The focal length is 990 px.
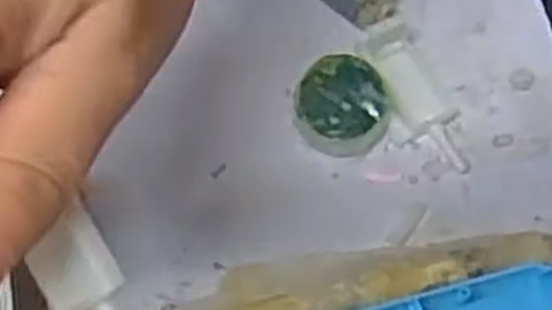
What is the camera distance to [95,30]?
0.185 m

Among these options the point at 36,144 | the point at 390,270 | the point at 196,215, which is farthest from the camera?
the point at 196,215

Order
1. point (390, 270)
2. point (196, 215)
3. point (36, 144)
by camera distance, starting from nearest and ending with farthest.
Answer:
point (36, 144)
point (390, 270)
point (196, 215)

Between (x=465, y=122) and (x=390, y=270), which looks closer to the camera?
(x=390, y=270)

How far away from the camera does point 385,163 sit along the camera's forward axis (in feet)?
1.175

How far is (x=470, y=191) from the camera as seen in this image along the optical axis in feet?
1.167

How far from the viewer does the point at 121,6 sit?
0.187 metres

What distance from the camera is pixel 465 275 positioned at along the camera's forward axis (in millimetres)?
302

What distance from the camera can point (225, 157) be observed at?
0.358m

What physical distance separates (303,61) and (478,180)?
77mm

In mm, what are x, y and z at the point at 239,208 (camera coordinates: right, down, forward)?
(-13, 19, 352)

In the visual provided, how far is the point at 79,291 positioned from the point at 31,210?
0.031m

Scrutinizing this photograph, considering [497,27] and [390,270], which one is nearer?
[390,270]

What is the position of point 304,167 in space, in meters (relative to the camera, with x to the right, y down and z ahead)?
(0.010, 0.004, 0.358)

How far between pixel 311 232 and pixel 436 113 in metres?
0.064

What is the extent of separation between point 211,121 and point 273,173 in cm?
3.0

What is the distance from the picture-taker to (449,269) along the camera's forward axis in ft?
0.993

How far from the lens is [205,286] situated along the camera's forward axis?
1.119ft

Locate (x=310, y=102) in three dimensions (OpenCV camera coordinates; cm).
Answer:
(1.2, -1.8, 35.0)

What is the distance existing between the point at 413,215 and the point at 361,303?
0.063 metres

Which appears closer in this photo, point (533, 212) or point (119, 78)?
point (119, 78)

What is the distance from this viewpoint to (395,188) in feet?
1.166
